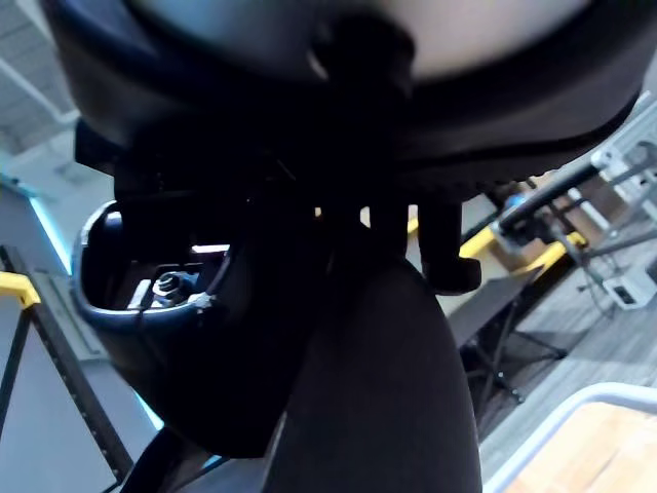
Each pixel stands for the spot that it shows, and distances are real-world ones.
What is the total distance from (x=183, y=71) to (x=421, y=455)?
0.251 feet

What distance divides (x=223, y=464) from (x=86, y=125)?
72 mm

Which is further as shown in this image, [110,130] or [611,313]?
[611,313]

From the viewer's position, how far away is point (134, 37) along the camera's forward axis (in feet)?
0.144

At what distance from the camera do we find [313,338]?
0.192ft

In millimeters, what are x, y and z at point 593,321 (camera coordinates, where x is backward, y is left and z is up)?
(-1190, -1001, -271)

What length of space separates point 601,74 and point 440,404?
0.212ft

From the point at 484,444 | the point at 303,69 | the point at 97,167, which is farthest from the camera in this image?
the point at 484,444

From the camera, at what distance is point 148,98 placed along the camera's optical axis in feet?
0.164

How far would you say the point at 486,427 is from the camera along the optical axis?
3.596 ft

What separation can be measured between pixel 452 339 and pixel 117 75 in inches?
3.35

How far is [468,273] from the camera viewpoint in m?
0.122

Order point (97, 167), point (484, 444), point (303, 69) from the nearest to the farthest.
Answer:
point (303, 69) → point (97, 167) → point (484, 444)

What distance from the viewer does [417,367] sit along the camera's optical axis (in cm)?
6.4

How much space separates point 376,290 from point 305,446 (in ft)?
0.108

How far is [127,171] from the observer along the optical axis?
6.4 centimetres

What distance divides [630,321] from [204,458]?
1.469 metres

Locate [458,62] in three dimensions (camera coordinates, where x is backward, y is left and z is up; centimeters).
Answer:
(-4.7, -1.9, 2.9)

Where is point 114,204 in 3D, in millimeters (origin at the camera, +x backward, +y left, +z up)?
(-65, 46, 10)

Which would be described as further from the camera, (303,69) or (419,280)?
(419,280)

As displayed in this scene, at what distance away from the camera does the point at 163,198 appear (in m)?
0.063

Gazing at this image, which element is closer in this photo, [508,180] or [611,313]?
[508,180]

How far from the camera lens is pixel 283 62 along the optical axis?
47 mm
